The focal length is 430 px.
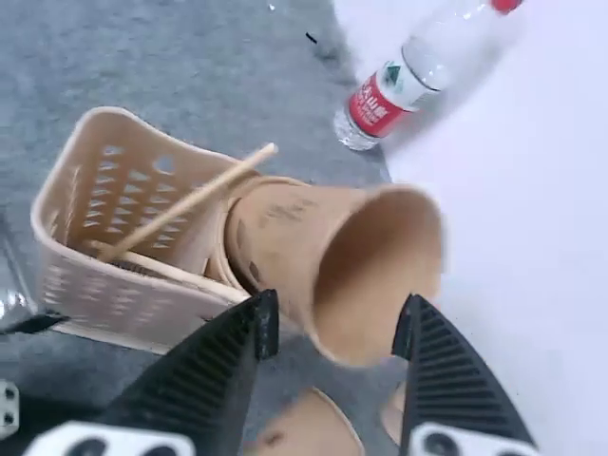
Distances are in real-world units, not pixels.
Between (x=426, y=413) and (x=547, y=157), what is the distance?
402mm

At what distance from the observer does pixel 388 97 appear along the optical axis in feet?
1.619

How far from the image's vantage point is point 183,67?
0.476 metres

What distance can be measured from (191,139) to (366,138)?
0.734 ft

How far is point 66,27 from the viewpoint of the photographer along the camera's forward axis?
419 millimetres

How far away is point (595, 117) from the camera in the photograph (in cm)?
37.7

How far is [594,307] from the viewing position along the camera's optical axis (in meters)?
0.383

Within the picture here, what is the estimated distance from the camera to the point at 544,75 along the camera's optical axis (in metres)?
0.408

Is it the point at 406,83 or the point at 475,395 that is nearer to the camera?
the point at 475,395

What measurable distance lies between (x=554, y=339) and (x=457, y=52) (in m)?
0.304

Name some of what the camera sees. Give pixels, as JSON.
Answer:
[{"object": "tilted paper cup", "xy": [366, 266]}, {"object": "chopstick", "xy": [190, 204]}, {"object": "basket", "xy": [85, 285]}]

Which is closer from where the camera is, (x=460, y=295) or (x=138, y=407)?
(x=138, y=407)

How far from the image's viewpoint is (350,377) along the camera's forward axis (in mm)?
431

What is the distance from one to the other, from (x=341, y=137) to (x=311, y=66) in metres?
0.121

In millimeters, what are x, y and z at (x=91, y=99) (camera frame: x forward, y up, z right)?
(397, 118, -190)

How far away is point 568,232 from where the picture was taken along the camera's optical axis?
0.399m

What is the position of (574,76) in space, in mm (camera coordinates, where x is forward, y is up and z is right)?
(388, 136, 248)
